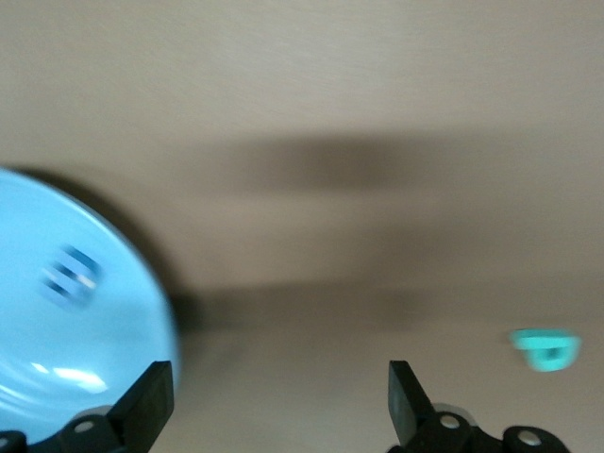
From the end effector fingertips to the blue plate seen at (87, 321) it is 145 mm.
